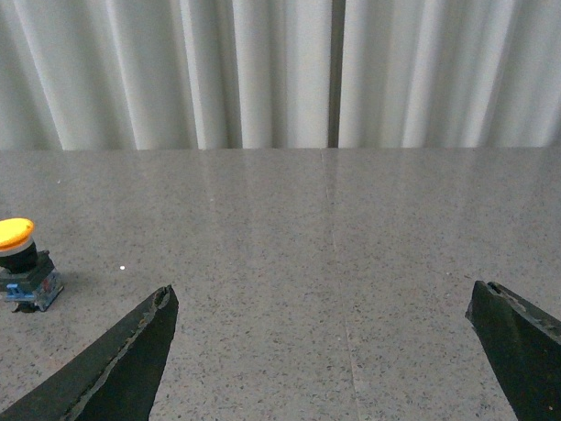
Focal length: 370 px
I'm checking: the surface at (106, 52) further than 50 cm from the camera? Yep
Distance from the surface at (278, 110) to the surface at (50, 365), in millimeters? About 542 mm
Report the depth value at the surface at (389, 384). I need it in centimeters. About 25.5 cm
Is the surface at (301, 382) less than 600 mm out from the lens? Yep
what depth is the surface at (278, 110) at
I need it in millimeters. About 689 mm
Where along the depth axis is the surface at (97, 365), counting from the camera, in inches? About 2.7 in
